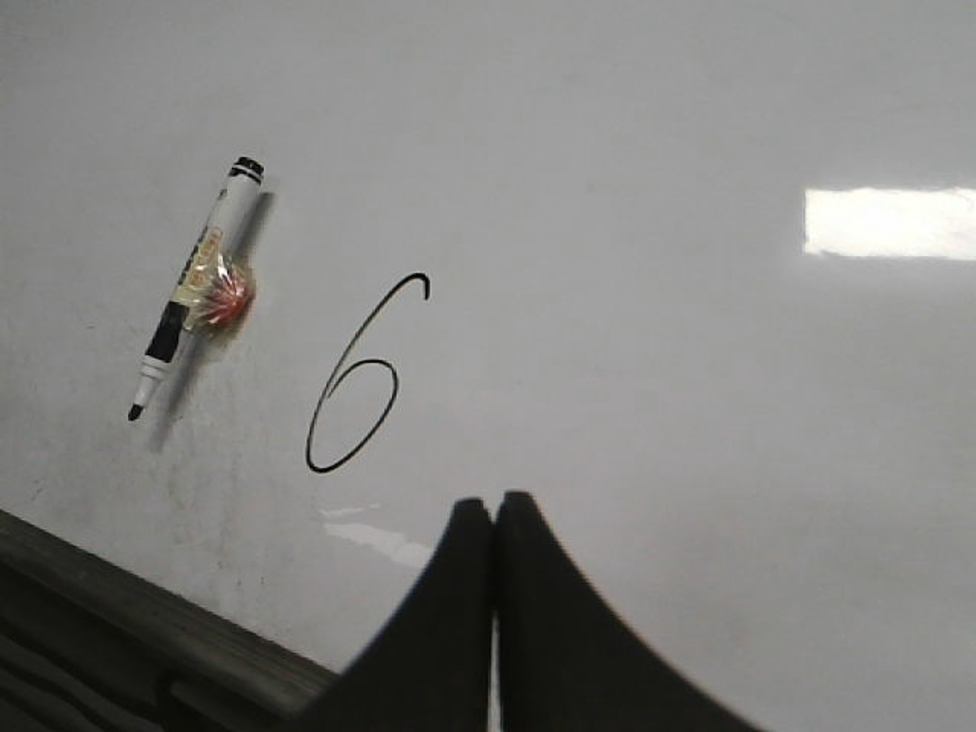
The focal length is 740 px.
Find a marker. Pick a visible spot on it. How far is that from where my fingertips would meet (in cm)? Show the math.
Where the fingertips would meet: pixel (498, 552), depth ≈ 11.7 cm
Marker: pixel (232, 209), depth ≈ 37.7 cm
Forward = object depth - fingertip depth = 37.7 - 11.7 = 26.0 cm
Right of the fingertips ≈ -13.2 cm
Down from the fingertips ≈ -10.2 cm
Distance = √(forward² + right² + down²) = √(26.0² + (-13.2)² + (-10.2)²) = 30.9 cm
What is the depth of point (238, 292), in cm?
37.4
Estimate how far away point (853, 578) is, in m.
0.21
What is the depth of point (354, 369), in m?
0.33
